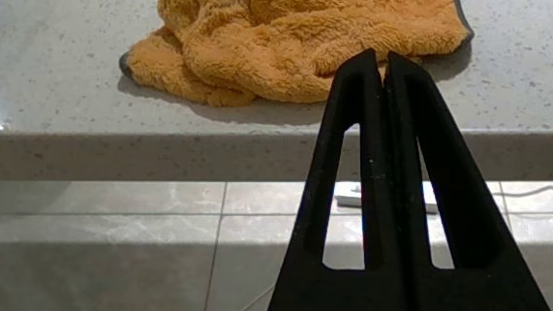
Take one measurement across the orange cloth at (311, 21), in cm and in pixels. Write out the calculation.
Real span ≈ 18.4 cm
Endpoints: (164, 21), (464, 21)
Span in the image = 464 - 164 = 300 px
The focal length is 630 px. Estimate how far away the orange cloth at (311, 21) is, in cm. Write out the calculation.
Depth = focal length * real span / span in the image = 630 * 18.4 / 300 = 38.6 cm
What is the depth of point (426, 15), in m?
0.396
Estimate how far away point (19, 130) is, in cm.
33.6
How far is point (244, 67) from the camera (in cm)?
33.0
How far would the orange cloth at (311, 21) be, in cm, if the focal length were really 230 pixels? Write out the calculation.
Depth = focal length * real span / span in the image = 230 * 18.4 / 300 = 14.1 cm
